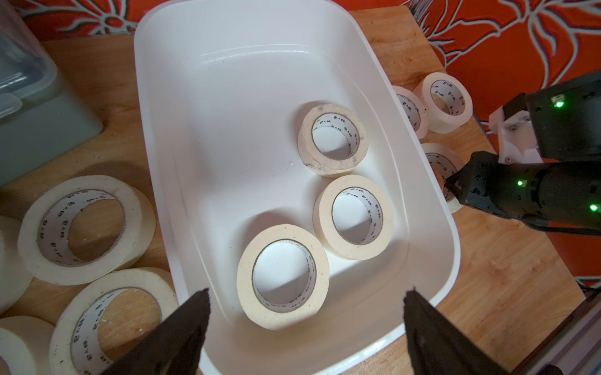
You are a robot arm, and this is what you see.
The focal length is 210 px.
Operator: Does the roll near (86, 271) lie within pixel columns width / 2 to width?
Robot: no
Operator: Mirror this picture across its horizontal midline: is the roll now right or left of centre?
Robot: left
